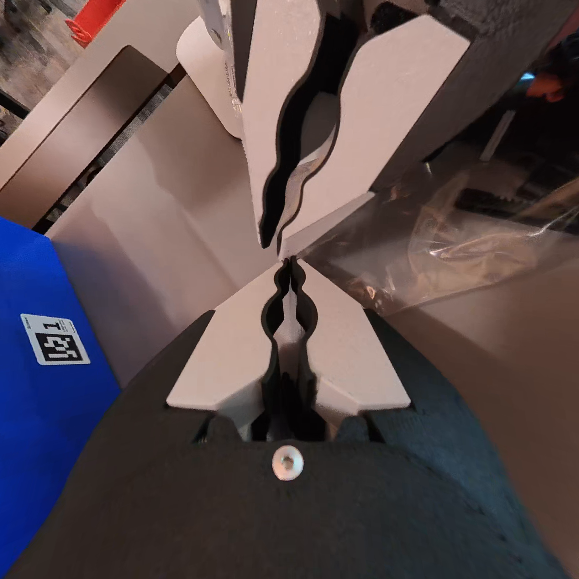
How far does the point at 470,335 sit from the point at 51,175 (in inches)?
15.28

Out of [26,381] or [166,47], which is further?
[166,47]

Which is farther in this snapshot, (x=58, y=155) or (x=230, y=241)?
(x=58, y=155)

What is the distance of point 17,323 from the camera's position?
148mm

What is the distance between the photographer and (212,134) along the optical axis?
0.672ft

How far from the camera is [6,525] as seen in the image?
0.09 m

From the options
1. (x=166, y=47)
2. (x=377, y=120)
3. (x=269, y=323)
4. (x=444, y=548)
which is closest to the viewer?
(x=444, y=548)

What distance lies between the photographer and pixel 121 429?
0.192ft

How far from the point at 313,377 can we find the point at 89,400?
15.4 cm

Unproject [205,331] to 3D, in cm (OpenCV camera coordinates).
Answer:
(-2.9, 1.4, 8.5)

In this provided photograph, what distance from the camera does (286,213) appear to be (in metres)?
0.17

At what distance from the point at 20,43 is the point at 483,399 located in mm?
3893

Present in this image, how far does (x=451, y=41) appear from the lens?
0.06m

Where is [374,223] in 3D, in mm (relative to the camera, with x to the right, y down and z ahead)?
(50, -39, 149)

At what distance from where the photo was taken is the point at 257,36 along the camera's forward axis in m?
0.08

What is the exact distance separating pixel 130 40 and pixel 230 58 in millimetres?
159

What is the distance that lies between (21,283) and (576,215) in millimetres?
325

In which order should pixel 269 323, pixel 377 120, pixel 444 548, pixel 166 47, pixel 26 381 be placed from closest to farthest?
pixel 444 548, pixel 377 120, pixel 269 323, pixel 26 381, pixel 166 47

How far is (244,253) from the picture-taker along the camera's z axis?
0.564ft

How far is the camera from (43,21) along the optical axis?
7.059 feet

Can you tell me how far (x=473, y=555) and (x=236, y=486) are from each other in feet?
0.13

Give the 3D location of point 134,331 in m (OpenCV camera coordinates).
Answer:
(-0.114, 0.031, 0.185)
